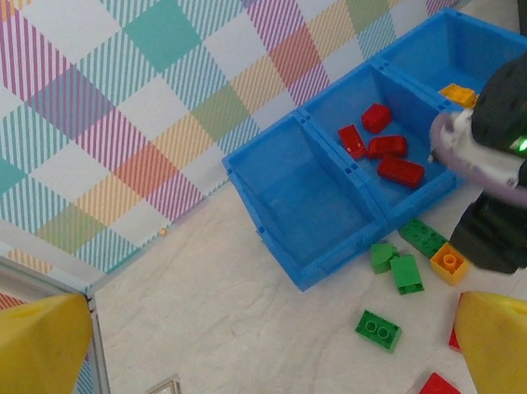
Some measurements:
the green lego seen at (372, 327) depth estimate (centimetres) = 46.0
the green lego seen at (372, 327) above/below tool axis (wrist cam) (centimetres) = 30.3 down
the green lego seen at (372, 327) lateral position vs fingertips (centimetres) = 13.1 right
